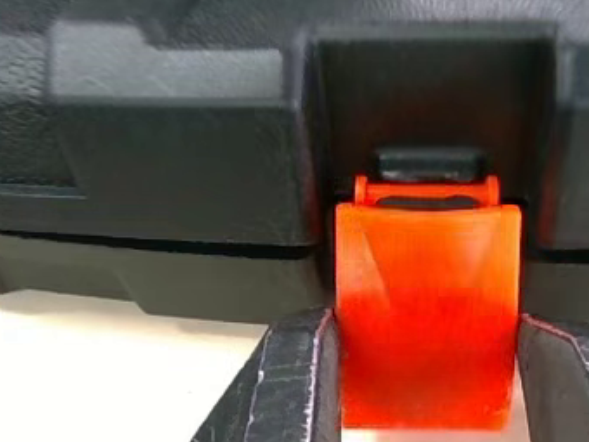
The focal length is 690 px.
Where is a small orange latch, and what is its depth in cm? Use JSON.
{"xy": [425, 312], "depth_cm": 10.2}
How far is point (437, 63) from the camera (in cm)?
9.8
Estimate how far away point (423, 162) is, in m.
0.106
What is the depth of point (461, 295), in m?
0.102
